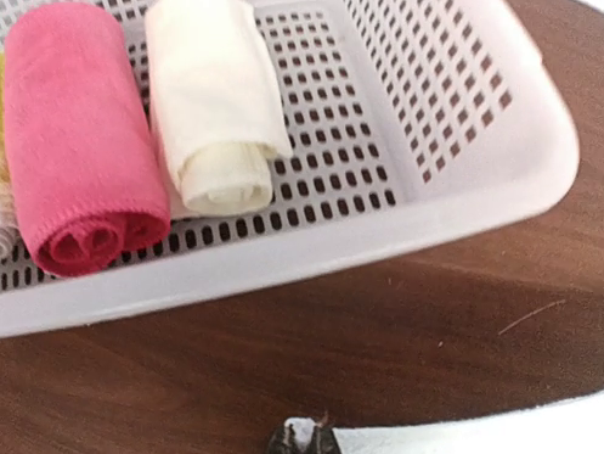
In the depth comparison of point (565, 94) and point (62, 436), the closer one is point (62, 436).
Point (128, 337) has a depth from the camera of 20.2 centimetres.
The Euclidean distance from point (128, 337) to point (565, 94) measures 36.3 centimetres.
